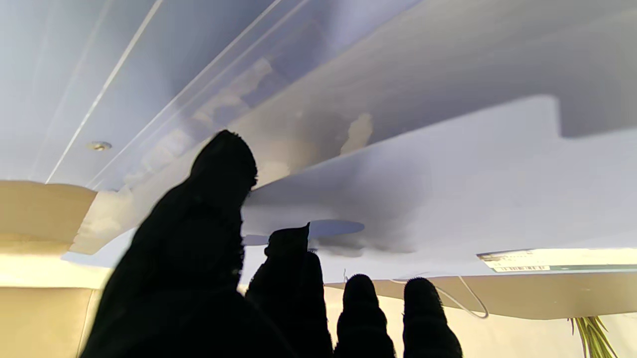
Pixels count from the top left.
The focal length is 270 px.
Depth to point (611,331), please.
439 millimetres
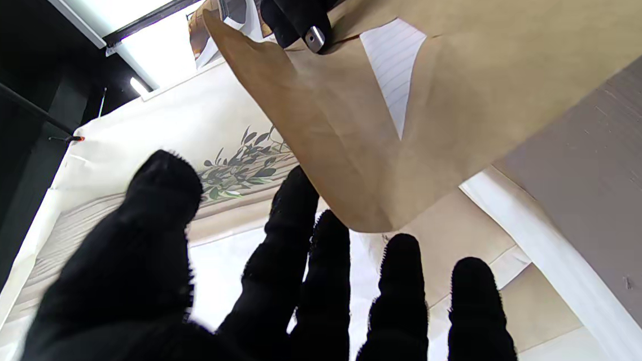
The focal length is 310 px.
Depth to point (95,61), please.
3370 millimetres
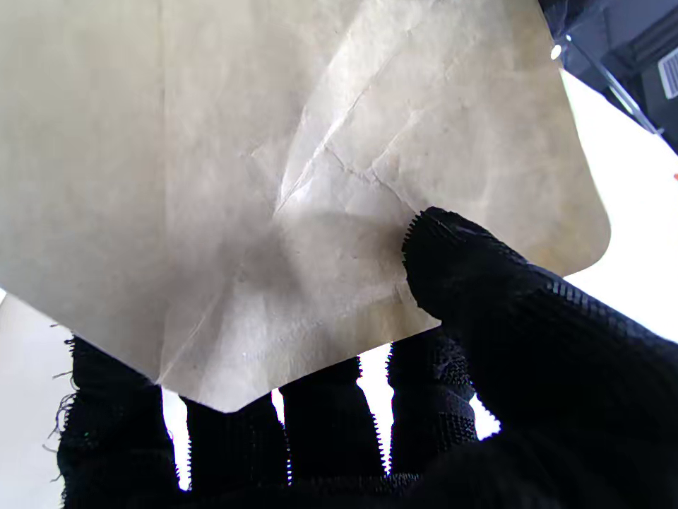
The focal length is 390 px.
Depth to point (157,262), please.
87 millimetres
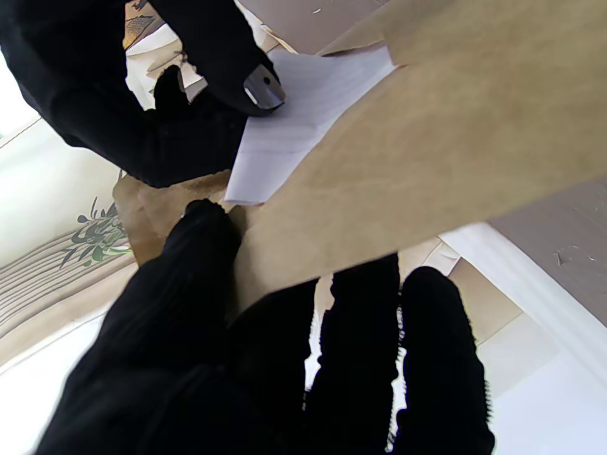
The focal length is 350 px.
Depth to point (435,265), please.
490 millimetres
